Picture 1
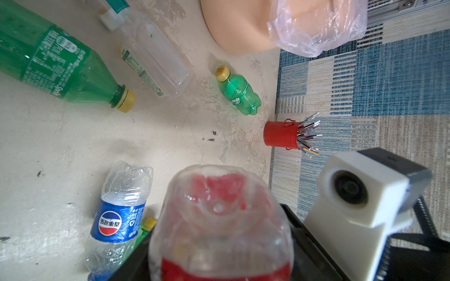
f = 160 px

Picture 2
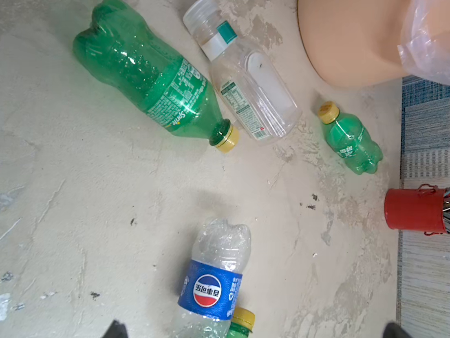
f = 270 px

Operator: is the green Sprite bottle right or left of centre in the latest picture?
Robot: left
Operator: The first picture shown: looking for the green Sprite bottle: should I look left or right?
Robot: left
